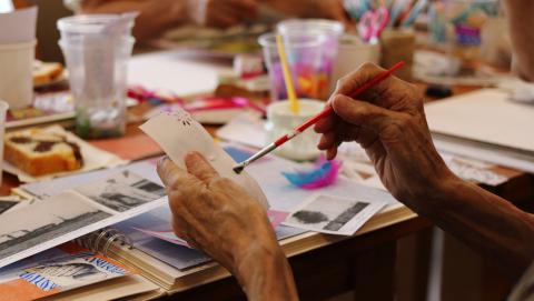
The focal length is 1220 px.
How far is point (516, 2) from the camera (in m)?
1.241
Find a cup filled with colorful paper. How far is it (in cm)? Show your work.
Position in the image: (298, 64)
Edge pixels: (267, 33), (327, 96)
Size in pixels = √((327 - 267)² + (96 - 33)²) = 87 px
Actual size ≈ 11.4 cm
Distance = focal length · actual size / size in pixels = 1220 · 11.4 / 87 = 159.9 cm
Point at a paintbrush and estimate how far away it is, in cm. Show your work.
Position in the image: (314, 119)
Edge pixels: (234, 170), (403, 61)
Size in pixels = √((403 - 234)² + (170 - 61)²) = 201 px
Actual size ≈ 19.4 cm
Distance = focal length · actual size / size in pixels = 1220 · 19.4 / 201 = 117.8 cm
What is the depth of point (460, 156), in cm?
141.3
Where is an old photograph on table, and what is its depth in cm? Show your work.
Position in the image: (333, 214)
Edge pixels: (285, 220), (386, 203)
Size in pixels = √((386 - 285)² + (220 - 203)²) = 102 px
Actual size ≈ 10.2 cm
Distance = focal length · actual size / size in pixels = 1220 · 10.2 / 102 = 122.0 cm
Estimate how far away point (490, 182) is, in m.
1.326
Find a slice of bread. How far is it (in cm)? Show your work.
Position in the image: (41, 152)
Edge pixels: (5, 146), (82, 159)
Size in pixels = √((82 - 5)² + (159 - 146)²) = 78 px
Actual size ≈ 8.7 cm
Distance = focal length · actual size / size in pixels = 1220 · 8.7 / 78 = 136.1 cm
